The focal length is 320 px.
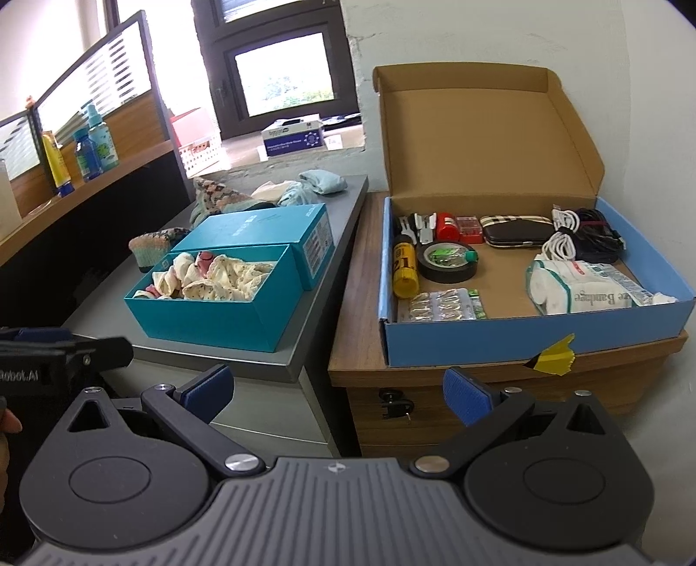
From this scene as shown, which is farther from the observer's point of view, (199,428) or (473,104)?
(473,104)

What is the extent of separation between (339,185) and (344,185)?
0.014 m

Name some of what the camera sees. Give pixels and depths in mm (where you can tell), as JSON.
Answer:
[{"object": "wooden cabinet", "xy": [500, 383]}, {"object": "bandage pack", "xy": [583, 292], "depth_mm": 230}, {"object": "blue cardboard box", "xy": [522, 340]}, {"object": "yellow tube", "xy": [405, 270], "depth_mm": 324}]

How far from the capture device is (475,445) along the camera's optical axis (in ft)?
0.199

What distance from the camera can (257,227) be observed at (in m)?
0.325

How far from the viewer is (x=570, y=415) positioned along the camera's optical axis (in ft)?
0.212

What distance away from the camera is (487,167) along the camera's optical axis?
383 millimetres

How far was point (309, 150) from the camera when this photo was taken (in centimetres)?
62.4

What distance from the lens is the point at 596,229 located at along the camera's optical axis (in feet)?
1.023

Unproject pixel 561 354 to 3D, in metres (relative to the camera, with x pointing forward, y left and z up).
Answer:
(0.233, -0.191, -0.055)

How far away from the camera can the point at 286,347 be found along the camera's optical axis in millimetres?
259

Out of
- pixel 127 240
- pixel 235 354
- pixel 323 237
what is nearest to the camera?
pixel 235 354

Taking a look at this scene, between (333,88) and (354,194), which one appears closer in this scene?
(354,194)

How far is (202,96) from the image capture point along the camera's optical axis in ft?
4.640

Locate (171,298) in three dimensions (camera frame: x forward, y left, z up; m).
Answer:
(0.278, 0.167, -0.007)

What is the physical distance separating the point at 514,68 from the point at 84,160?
777mm

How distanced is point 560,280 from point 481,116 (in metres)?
0.308

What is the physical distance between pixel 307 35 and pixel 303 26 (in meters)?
0.049
